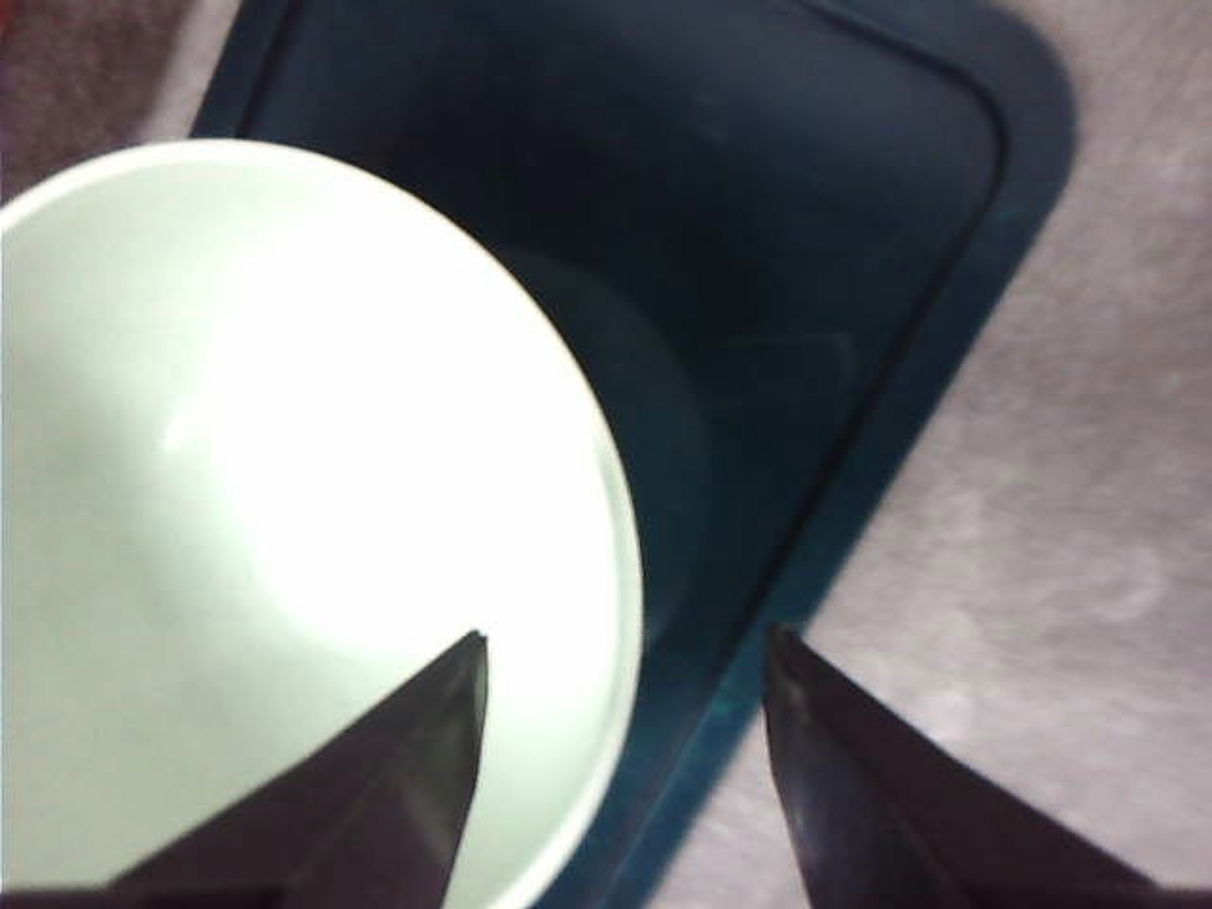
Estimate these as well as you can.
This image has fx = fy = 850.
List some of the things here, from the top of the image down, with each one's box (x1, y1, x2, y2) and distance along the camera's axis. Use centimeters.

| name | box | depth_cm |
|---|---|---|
| dark blue tray | [195, 0, 1074, 909] | 16.4 |
| white bowl | [0, 140, 640, 909] | 17.8 |

